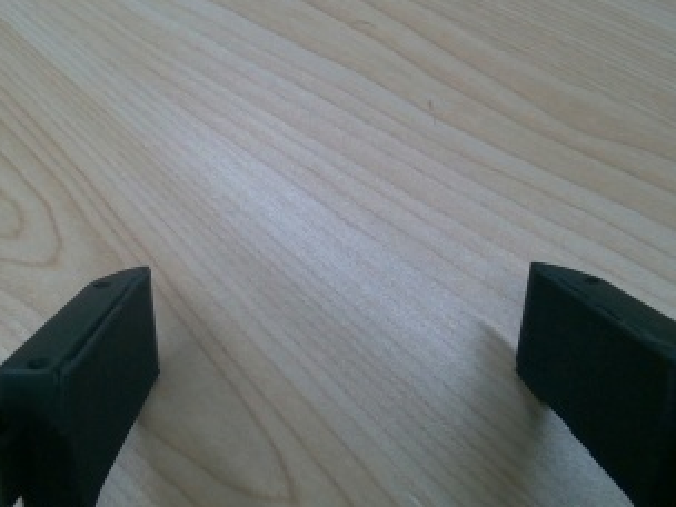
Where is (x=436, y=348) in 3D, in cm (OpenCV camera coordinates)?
(2.1, 2.0, 10.6)

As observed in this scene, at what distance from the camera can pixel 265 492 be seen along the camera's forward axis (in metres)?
0.089

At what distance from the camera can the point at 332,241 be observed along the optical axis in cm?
11.7

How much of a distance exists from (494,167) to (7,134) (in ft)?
0.443

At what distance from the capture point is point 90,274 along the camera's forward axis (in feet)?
0.356

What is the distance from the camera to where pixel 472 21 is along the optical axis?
0.535 ft

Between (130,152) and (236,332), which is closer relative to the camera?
(236,332)

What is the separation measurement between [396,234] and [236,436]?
0.194 feet

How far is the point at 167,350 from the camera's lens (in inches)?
3.99

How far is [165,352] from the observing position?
0.331 feet

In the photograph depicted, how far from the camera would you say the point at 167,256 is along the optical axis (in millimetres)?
112

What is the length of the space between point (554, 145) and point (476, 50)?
42 mm

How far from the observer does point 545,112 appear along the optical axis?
144 mm

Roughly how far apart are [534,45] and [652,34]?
39mm

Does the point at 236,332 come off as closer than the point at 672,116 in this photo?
Yes

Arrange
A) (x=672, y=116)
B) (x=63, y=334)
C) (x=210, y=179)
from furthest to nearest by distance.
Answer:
(x=672, y=116), (x=210, y=179), (x=63, y=334)

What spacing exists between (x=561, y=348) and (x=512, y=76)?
0.100 m

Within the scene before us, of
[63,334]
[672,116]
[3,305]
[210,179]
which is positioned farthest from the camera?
[672,116]

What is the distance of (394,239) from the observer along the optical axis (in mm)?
119

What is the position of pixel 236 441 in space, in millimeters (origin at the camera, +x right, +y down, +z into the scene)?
(-20, 37, 93)

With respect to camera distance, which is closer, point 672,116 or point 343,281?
point 343,281

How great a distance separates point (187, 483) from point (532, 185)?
4.23 inches

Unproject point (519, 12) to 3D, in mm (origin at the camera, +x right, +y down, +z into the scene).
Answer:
(60, -81, 167)
